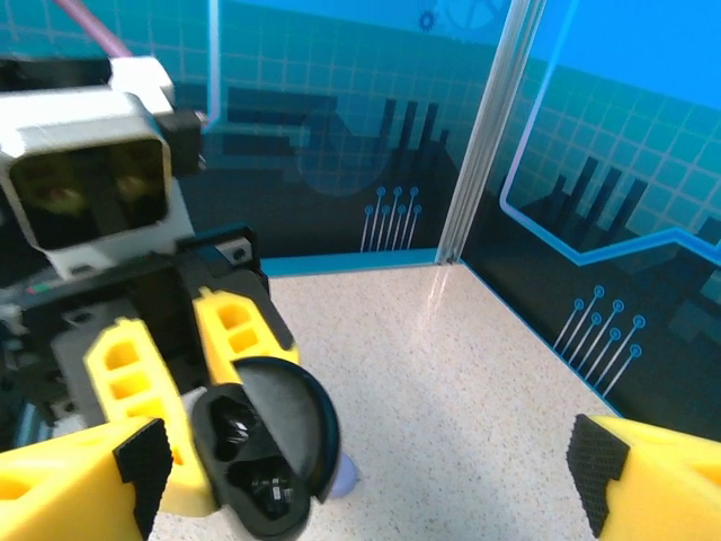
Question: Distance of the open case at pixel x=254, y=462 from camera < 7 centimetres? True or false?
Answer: false

